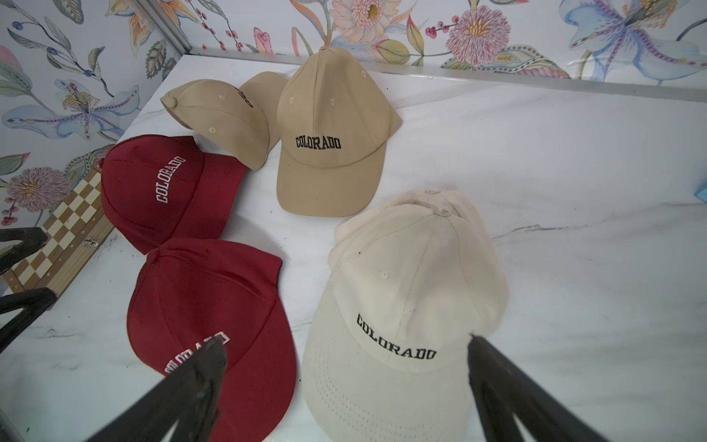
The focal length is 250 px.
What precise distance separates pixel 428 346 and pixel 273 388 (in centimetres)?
18.9

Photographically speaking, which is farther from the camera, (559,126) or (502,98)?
(502,98)

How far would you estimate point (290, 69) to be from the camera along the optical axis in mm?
520

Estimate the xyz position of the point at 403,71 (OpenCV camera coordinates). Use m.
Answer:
(0.107, -0.242, 0.458)

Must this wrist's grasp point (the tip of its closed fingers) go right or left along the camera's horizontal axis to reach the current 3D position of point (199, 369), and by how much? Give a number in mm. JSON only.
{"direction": "left", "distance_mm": 48}

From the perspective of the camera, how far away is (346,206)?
1.163 ft

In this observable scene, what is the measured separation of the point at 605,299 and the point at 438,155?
238 millimetres

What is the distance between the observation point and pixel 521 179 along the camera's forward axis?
326mm

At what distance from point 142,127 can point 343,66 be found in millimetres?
506

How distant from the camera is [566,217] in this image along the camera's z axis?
0.975 feet

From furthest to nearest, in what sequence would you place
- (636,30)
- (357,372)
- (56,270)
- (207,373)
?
(56,270)
(636,30)
(357,372)
(207,373)

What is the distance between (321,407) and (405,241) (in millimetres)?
176

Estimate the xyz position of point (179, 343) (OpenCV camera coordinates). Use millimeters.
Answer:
(-177, 131, 263)

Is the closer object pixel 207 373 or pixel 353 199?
pixel 207 373

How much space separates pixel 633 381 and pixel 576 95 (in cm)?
33.5

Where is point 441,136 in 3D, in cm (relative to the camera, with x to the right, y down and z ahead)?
(14.7, -10.7, 37.6)

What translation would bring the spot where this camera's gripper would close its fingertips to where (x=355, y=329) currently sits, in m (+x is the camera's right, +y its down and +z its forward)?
(0.010, 0.063, 0.162)

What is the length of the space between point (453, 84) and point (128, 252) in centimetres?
61.4

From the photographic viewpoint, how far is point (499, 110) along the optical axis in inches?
14.67

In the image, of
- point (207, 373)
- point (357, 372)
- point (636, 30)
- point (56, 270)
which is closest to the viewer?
point (207, 373)

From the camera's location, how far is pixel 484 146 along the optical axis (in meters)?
0.35

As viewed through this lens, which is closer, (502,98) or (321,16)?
(502,98)

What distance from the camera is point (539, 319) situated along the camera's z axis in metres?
0.27

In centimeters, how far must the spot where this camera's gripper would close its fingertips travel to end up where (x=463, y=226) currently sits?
14.7

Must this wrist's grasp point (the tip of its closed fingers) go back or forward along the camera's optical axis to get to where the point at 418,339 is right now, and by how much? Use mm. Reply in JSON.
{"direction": "forward", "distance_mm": 117}

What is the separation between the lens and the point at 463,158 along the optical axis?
355 mm

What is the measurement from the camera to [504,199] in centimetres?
32.1
